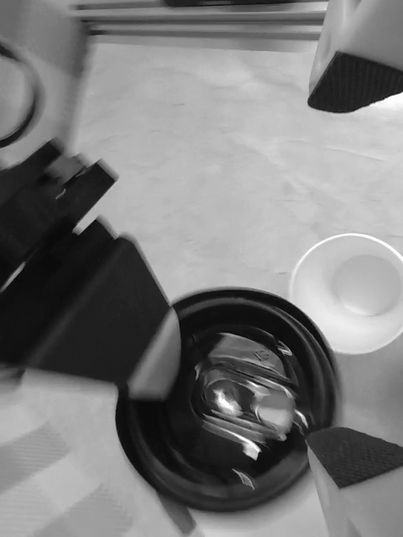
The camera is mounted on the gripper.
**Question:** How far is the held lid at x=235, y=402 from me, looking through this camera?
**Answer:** 141 mm

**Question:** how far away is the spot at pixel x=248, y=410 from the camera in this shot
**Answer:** 138 mm

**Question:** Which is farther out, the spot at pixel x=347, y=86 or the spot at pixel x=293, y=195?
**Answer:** the spot at pixel x=293, y=195

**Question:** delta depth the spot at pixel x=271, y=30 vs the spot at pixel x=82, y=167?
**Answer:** 278 mm

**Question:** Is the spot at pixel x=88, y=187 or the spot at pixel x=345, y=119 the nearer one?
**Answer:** the spot at pixel x=88, y=187

